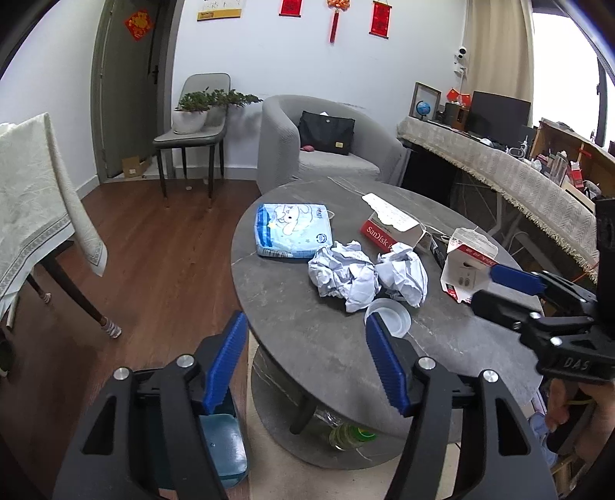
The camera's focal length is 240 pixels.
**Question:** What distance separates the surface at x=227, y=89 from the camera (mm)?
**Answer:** approx. 1208 mm

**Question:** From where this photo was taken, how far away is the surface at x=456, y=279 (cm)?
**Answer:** approx. 24.2 cm

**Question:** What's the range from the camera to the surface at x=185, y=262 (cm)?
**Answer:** approx. 93.2 cm

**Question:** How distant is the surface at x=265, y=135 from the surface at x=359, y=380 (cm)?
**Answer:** approx. 115.5 cm

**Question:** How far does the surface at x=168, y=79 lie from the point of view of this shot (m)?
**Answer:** approx. 1.122 m

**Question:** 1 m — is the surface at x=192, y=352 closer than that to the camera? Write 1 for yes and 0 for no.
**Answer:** 1

